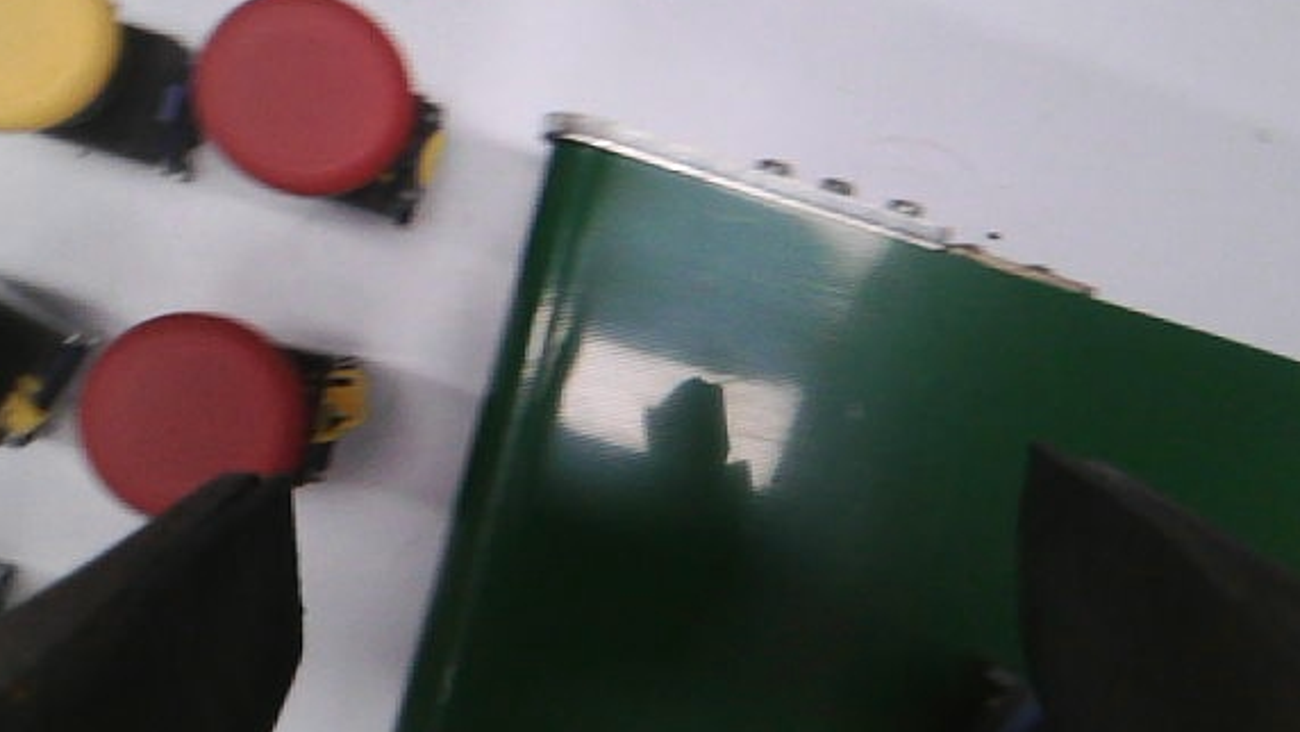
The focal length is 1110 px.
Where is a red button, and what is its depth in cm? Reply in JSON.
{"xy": [303, 85], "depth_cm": 20.0}
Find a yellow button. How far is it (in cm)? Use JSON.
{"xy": [21, 14], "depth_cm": 19.4}
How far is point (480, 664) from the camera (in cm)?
20.6
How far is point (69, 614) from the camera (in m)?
0.08
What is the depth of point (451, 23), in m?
0.28
